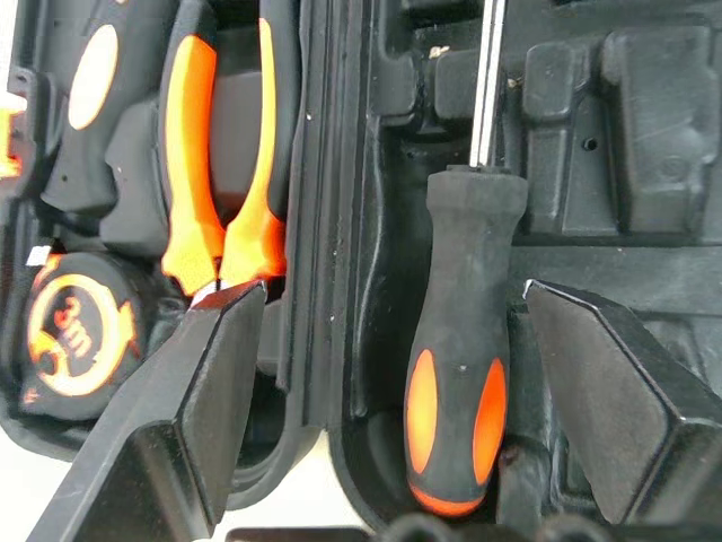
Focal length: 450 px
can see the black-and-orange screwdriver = True
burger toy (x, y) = No burger toy visible
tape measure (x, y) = <73, 332>
